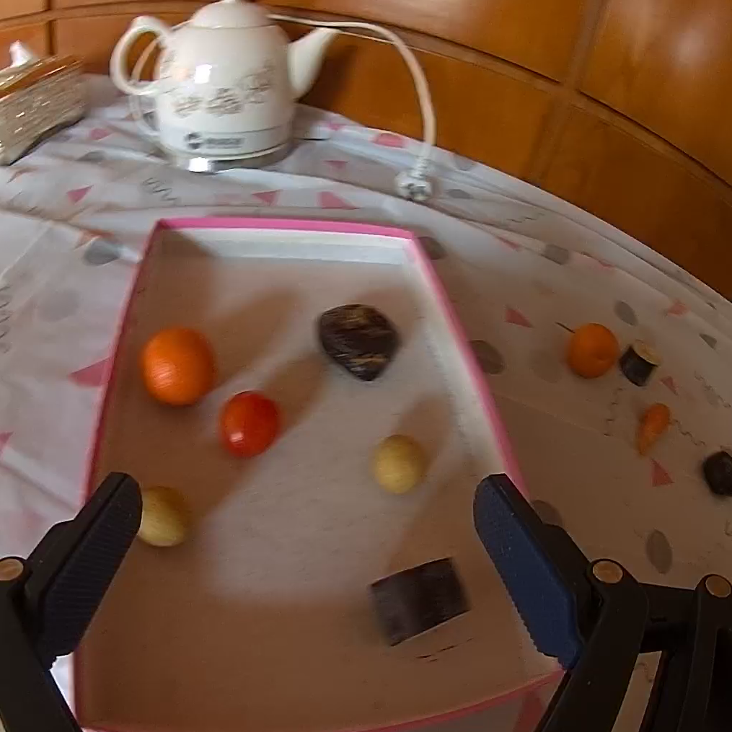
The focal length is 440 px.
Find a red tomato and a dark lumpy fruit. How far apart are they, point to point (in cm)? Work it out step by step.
Red tomato: at (249, 422), depth ≈ 19.5 cm
Dark lumpy fruit: at (358, 330), depth ≈ 23.9 cm
Difference in the image plane ≈ 6.8 cm
Depth difference = 23.9 − 19.5 = 4.4 cm
Total distance = √(difference in the image plane² + depth difference²) = √(6.8² + 4.4²) = 8.1 cm
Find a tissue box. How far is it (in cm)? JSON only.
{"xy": [19, 109], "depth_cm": 38.4}
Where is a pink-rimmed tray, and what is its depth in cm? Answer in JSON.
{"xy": [462, 347], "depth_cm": 24.0}
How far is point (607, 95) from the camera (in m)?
0.350
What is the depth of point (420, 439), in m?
0.227
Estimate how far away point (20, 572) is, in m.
0.063
